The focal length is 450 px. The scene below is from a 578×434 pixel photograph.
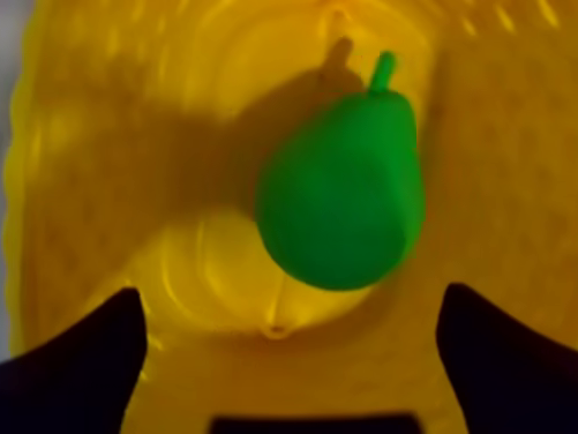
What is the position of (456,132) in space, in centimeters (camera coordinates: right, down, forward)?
(7.9, -4.0, 19.7)

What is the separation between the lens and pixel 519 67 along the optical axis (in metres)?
0.161

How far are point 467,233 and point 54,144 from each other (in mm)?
173

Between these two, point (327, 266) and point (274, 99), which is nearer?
point (327, 266)

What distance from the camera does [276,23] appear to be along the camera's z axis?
0.605 feet

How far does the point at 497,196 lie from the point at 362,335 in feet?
0.322

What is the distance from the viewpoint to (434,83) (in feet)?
0.654

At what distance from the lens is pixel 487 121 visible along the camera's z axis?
0.182 meters

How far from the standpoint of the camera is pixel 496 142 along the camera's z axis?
0.179 metres

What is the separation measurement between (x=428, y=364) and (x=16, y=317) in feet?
0.566

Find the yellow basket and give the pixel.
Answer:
[107,173]

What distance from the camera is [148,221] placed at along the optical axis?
0.189 metres

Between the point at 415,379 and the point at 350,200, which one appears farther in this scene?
the point at 415,379

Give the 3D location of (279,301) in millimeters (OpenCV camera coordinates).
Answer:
(-5, 43, 224)

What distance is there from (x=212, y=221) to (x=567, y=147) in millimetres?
159

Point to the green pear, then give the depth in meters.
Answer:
(340, 196), 0.161 meters

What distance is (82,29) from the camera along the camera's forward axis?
116mm

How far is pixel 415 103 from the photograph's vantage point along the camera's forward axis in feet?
0.665

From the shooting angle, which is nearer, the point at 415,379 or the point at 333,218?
the point at 333,218
